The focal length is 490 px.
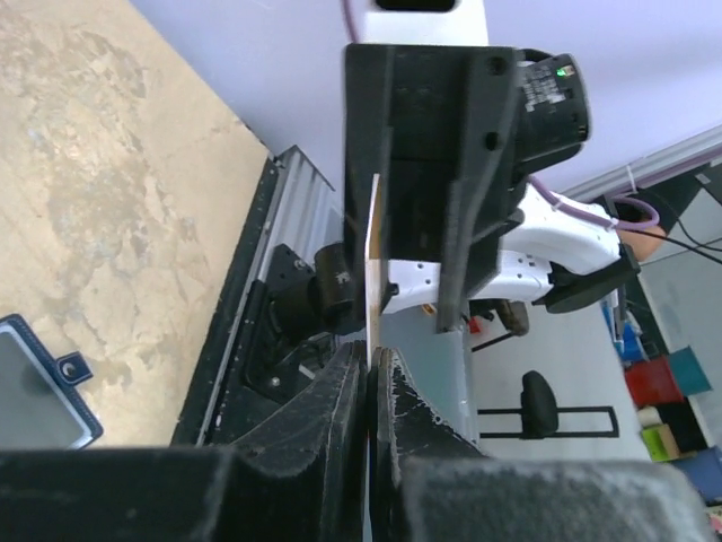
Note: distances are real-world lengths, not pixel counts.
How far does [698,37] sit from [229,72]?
604 mm

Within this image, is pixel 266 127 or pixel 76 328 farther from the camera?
pixel 266 127

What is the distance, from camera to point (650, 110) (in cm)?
64.8

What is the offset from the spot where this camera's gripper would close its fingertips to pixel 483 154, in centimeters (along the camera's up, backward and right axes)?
(7.3, -4.5, 4.6)

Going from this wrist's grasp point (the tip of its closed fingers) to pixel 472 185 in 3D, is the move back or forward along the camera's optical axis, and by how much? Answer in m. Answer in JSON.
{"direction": "forward", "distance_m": 0.038}

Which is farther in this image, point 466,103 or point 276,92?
point 276,92

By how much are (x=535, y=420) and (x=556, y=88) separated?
2.249 meters

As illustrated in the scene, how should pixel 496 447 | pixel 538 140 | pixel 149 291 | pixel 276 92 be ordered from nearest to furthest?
pixel 538 140 < pixel 149 291 < pixel 276 92 < pixel 496 447

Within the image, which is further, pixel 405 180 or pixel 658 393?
pixel 658 393

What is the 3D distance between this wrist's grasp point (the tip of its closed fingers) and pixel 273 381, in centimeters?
39.2

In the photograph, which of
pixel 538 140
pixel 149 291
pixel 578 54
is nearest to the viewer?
pixel 538 140

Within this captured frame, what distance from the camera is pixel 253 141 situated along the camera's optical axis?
678 mm

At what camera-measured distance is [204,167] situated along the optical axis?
0.574 metres

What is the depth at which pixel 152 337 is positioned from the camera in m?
0.435

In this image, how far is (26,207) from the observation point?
386 millimetres

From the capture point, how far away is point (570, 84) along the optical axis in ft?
0.905

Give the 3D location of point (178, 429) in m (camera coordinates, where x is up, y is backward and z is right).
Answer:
(-0.135, -0.421, -0.154)

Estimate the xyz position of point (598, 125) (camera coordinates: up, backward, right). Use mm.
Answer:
(210, -674, 343)

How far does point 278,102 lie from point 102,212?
1.091 feet

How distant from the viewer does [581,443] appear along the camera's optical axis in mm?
2384

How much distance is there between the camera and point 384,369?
0.116 metres

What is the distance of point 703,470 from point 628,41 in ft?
8.614

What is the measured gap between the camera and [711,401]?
8.267 ft

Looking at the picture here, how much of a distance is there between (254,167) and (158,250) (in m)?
0.221

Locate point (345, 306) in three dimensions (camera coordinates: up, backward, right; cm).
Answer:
(-3.5, -47.4, -1.4)

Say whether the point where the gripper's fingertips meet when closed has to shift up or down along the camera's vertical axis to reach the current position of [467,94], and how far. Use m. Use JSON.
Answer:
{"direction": "up", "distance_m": 0.101}

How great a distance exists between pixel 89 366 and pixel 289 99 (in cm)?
45.0
